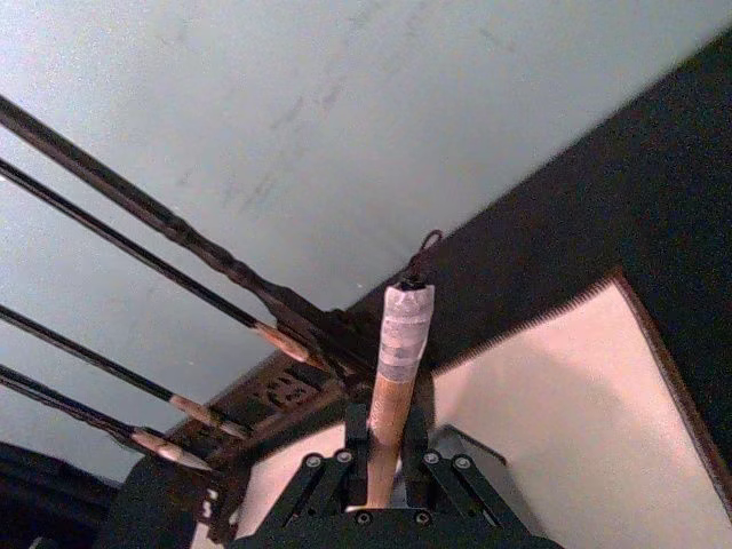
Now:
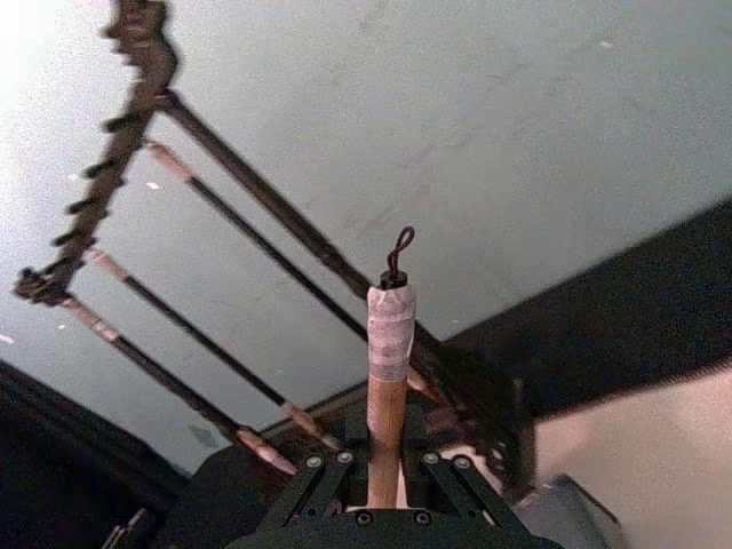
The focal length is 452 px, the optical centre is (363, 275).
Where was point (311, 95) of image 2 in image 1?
[158, 55]
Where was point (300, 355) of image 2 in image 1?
[208, 342]
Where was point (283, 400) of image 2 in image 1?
[170, 395]
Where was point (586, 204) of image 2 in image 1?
[464, 149]
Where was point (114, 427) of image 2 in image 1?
[23, 450]
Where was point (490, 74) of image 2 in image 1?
[346, 17]
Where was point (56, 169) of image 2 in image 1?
out of view
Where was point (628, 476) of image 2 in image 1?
[514, 414]
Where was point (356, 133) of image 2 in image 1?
[216, 94]
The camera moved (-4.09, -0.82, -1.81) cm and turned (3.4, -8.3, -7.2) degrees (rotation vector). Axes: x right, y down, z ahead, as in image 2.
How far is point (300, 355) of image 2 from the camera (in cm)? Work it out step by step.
Same point in image 1: (208, 342)
Lens distortion: small
Corrected for the turn = (208, 342) rotated by (-3.4, 8.3, 7.2) degrees = (268, 351)
Shift in x = 268 - 300 = -32 px
Pixels from centre = 268 - 363 = -95 px
Depth = (focal length * move right - pixels from centre * move ahead) / shift = (452 * (-4.09) - (-95) * (-1.81)) / (-32) = (-1848.68 - 171.95) / (-32) = -2020.63 / (-32) = 63.1 cm
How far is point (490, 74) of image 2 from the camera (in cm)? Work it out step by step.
Same point in image 1: (346, 17)
Lens distortion: small
Corrected for the turn = (346, 17) rotated by (-3.4, 8.3, 7.2) degrees = (441, 53)
Shift in x = 441 - 490 = -49 px
Pixels from centre = 441 - 363 = 78 px
Depth = (focal length * move right - pixels from centre * move ahead) / shift = (452 * (-4.09) - 78 * (-1.81)) / (-49) = (-1848.68 - (-141.18)) / (-49) = -1707.5 / (-49) = 34.8 cm
